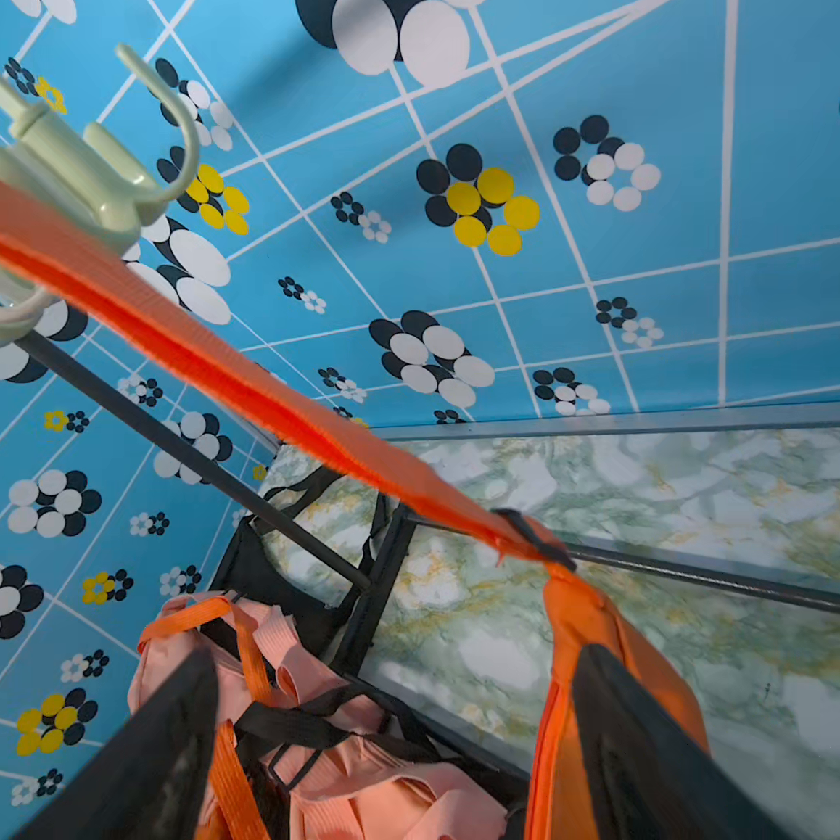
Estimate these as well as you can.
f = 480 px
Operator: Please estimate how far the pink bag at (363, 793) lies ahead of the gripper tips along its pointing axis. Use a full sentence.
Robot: Projected onto the approach axis, the distance from the fingertips to the pink bag at (363, 793) comes to 0.16 m.
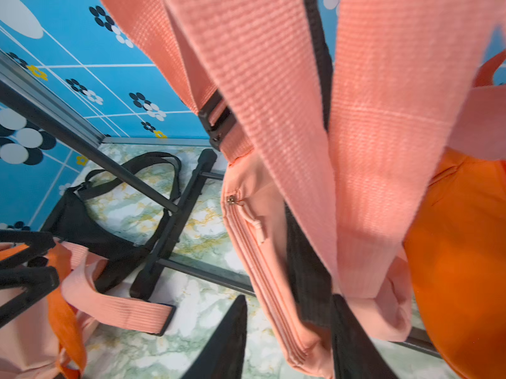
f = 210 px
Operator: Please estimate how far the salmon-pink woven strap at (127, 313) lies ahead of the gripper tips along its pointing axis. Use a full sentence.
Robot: Projected onto the approach axis, the distance from the fingertips to the salmon-pink woven strap at (127, 313) comes to 0.14 m.
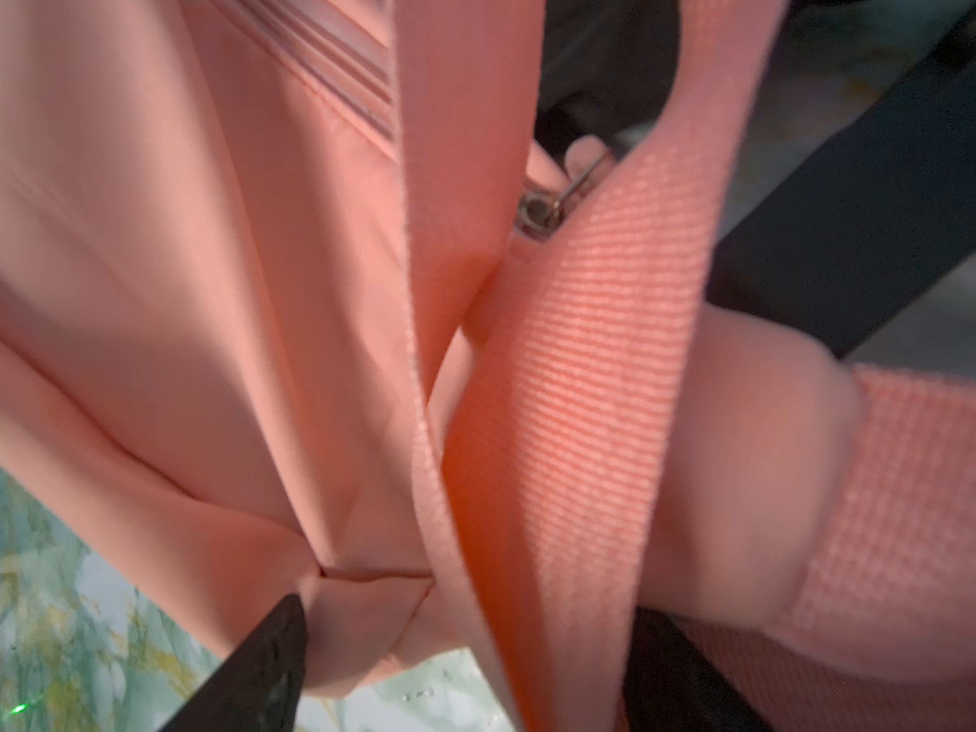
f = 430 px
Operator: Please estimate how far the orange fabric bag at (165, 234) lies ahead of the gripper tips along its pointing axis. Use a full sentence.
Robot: Projected onto the approach axis, the distance from the fingertips to the orange fabric bag at (165, 234) comes to 0.06 m.
